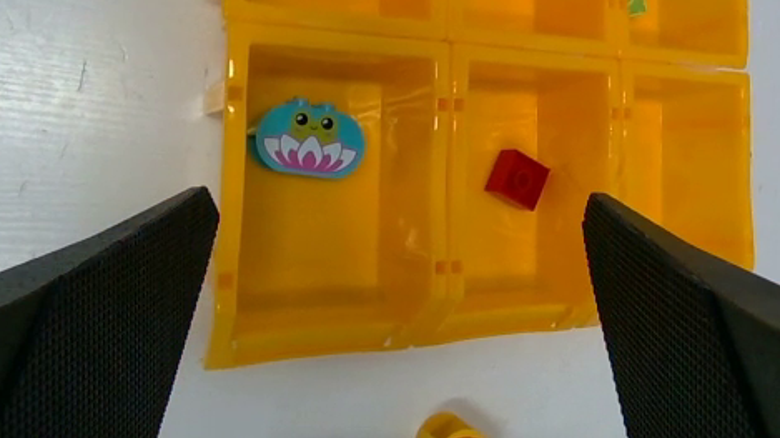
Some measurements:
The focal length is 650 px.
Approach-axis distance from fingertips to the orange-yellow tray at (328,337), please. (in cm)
5.5 cm

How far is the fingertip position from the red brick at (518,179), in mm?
298 mm

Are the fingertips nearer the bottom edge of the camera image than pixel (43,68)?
Yes

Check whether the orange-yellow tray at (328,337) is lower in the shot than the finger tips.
Yes

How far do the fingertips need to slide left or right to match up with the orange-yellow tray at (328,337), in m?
Left by 0.046 m

